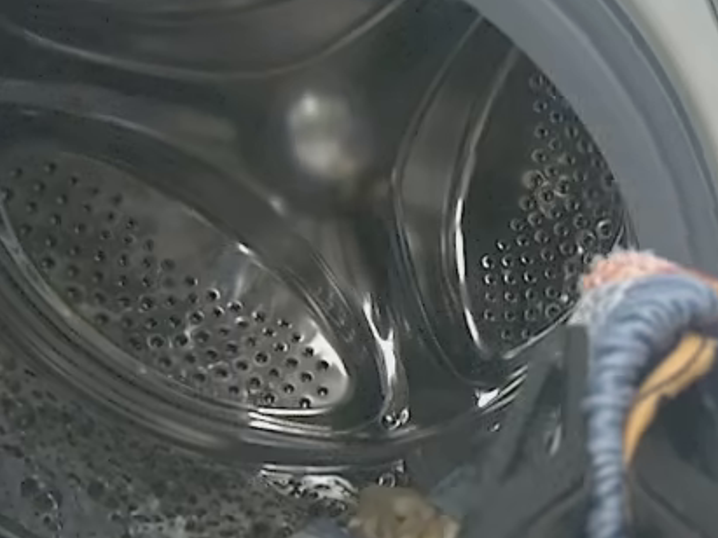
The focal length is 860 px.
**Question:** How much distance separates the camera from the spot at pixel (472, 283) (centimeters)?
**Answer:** 65.0 centimeters

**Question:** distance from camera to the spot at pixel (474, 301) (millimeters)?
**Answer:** 657 millimeters

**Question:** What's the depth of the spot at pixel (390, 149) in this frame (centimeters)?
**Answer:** 61.6 centimeters

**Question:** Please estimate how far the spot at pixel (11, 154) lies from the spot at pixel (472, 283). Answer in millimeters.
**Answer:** 307 millimeters

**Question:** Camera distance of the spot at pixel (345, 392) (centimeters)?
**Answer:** 69.6 centimeters

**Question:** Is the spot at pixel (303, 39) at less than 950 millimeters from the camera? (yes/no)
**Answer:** Yes

